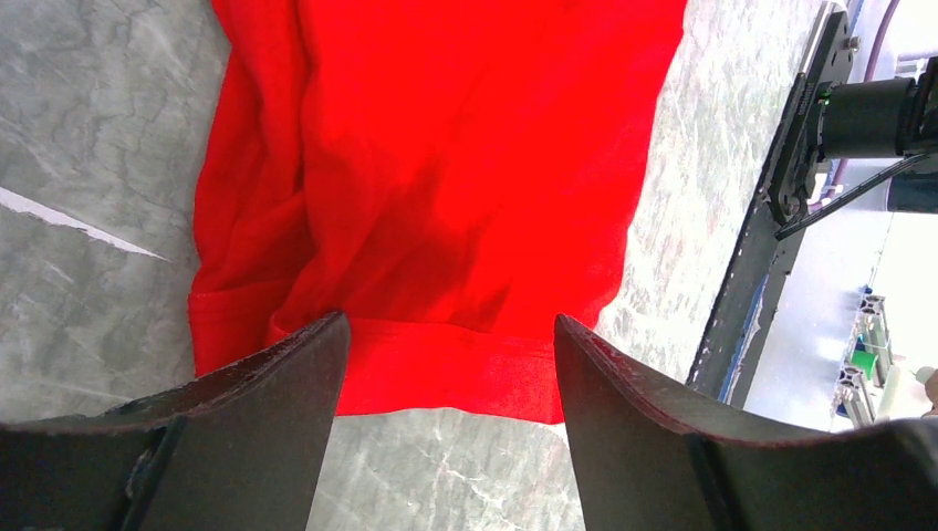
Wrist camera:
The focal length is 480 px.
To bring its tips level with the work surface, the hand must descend 30 mm.
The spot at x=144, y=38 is 0 mm above the work surface.
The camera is 143 mm above the work surface.
